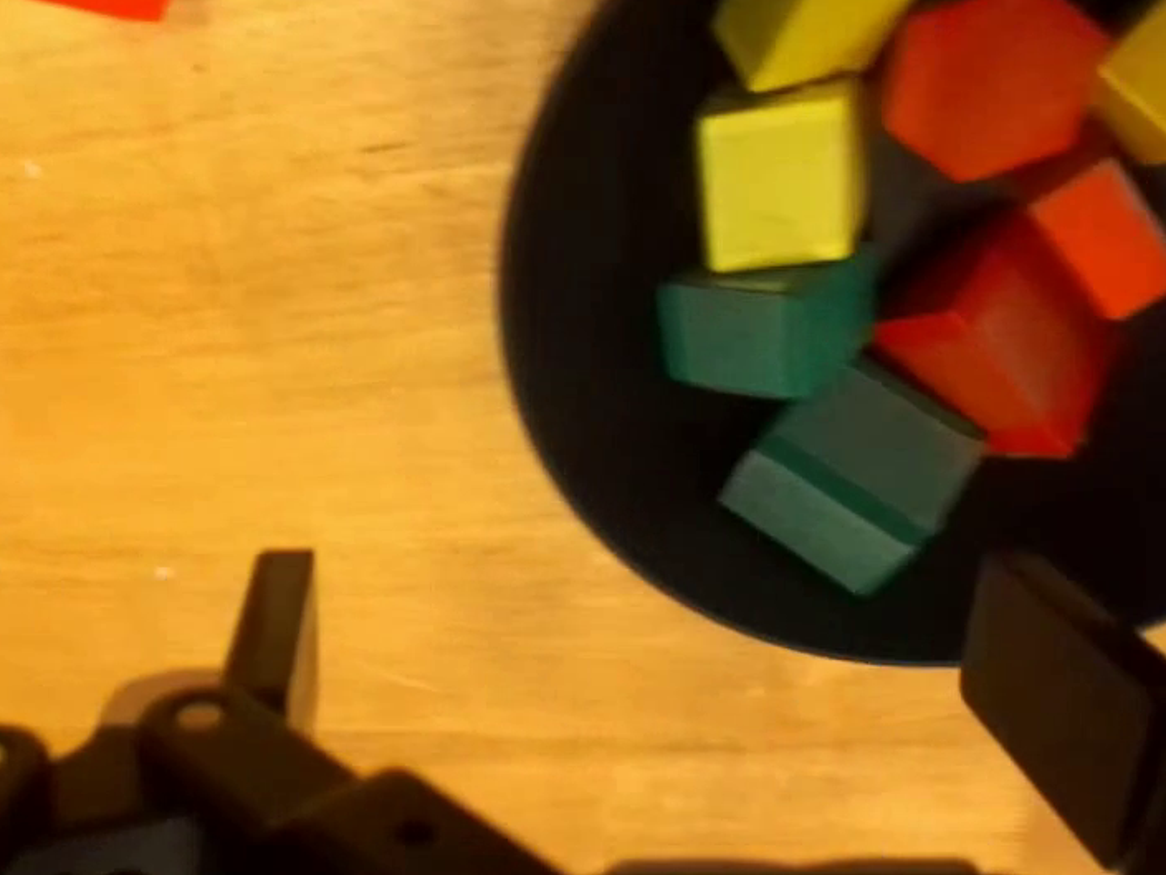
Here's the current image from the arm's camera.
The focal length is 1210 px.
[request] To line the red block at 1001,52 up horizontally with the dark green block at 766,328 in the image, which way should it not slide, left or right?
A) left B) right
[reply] B)
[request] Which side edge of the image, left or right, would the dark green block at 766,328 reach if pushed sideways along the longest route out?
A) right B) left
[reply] B)
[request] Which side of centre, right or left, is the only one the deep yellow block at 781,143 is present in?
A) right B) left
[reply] A)
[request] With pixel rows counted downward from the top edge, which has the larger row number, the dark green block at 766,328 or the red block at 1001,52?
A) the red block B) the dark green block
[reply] B)
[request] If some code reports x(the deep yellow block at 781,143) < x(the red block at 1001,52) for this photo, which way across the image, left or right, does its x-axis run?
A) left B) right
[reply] B)
